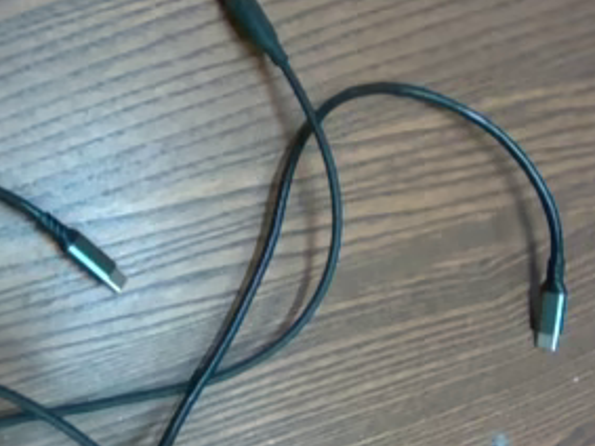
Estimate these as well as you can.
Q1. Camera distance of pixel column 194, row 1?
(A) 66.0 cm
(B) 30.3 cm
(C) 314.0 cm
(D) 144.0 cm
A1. B

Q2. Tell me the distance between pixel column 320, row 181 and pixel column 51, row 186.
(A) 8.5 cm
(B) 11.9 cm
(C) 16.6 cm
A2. B

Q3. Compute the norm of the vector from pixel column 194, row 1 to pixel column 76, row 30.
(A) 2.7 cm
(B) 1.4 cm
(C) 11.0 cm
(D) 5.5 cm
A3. D

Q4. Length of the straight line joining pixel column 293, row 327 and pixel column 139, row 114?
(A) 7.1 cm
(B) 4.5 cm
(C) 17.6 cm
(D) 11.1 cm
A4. D

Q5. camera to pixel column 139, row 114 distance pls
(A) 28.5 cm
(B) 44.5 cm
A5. A

